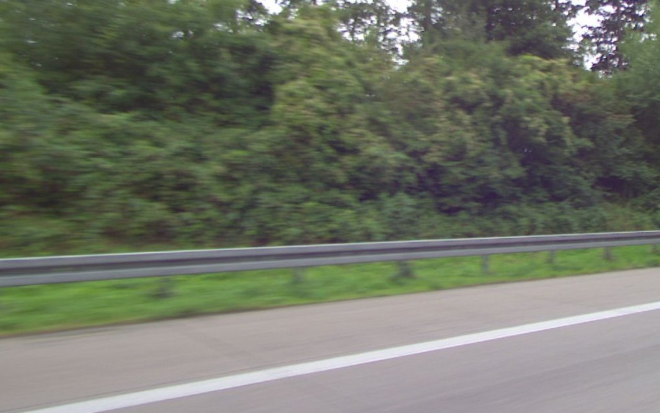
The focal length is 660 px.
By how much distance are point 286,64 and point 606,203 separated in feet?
39.8

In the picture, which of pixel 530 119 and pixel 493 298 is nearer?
pixel 493 298

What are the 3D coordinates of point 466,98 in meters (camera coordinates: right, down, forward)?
(3.68, -2.80, 17.30)

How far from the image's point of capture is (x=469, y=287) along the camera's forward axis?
1065cm

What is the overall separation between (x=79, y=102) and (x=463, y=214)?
30.2ft

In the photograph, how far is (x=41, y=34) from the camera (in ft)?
50.5

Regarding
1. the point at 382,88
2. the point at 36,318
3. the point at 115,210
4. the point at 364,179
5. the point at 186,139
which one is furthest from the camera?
the point at 382,88

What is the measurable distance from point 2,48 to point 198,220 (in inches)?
269

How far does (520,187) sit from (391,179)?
21.5ft

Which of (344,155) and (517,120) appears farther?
(517,120)

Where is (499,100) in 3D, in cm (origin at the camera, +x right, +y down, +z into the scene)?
(474, -284, 1786)

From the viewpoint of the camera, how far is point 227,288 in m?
9.99

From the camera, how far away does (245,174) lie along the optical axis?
1441 centimetres

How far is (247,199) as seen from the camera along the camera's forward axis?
13995 millimetres

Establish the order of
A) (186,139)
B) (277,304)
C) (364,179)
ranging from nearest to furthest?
(277,304)
(186,139)
(364,179)

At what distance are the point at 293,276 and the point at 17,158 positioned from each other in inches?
199

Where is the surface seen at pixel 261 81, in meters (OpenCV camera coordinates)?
(-1.65, -3.00, 16.85)

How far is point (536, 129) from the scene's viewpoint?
1864 cm

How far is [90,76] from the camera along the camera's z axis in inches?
634

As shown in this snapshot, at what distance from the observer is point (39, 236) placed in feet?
38.0

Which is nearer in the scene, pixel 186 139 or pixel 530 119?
pixel 186 139

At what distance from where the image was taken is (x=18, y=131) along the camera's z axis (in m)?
12.1

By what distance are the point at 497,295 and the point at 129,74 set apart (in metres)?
11.8
